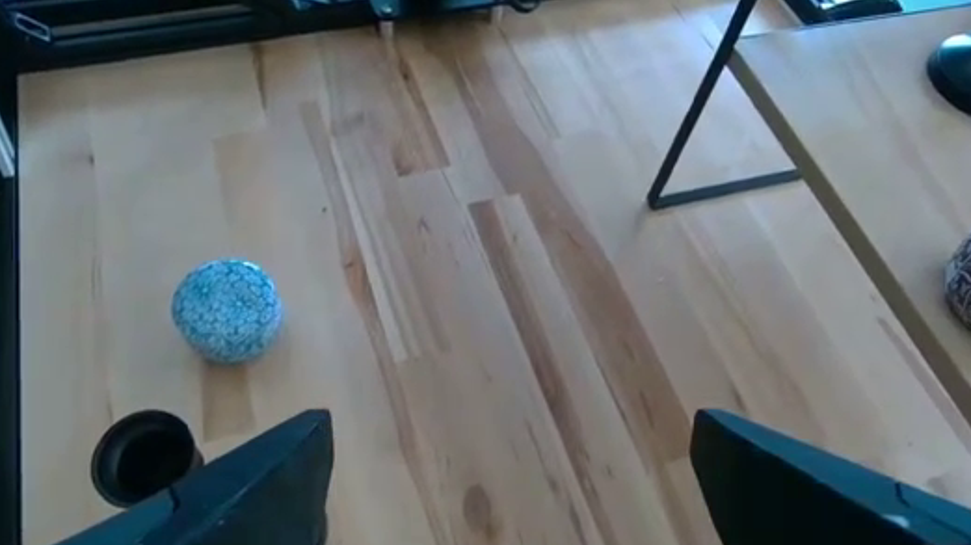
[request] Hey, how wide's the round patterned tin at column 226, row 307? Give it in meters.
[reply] I'd say 0.059 meters.
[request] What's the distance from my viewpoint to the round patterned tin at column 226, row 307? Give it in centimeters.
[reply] Approximately 36.3 centimeters.
